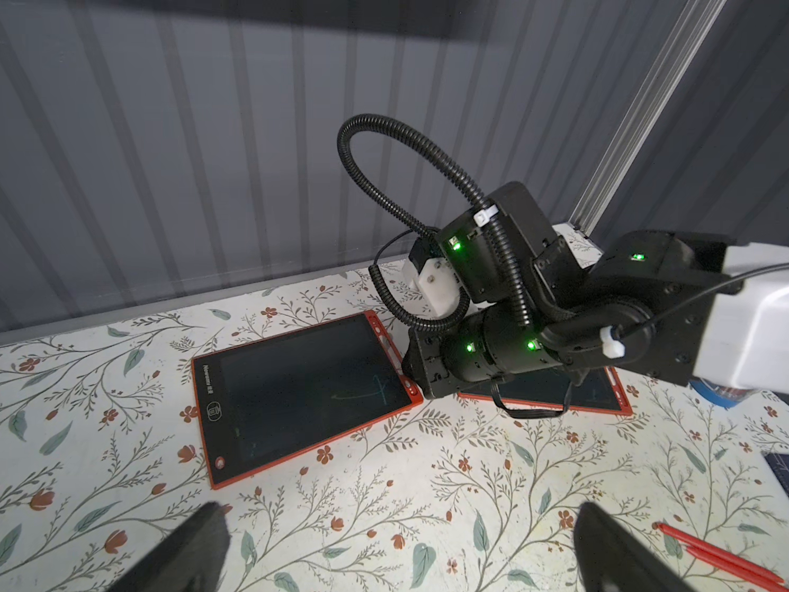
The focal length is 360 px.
What's the biggest dimension of the tablet at [290, 389] in cm? Return JSON.
Answer:
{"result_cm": 22.1}
At what distance from the camera does the red stylus at [668, 528] appear in cm? Return JSON.
Answer:
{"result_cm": 35.5}
Work out how far the tablet at [290, 389] is from the camera's viewpoint. Report lengths in cm. Return JSON.
Answer:
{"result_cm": 38.8}
Estimate, in the real 3D scene, the distance from the red stylus at [668, 528] to the tablet at [290, 389]. Report lengths in cm. Return JSON.
Answer:
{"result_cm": 40.6}
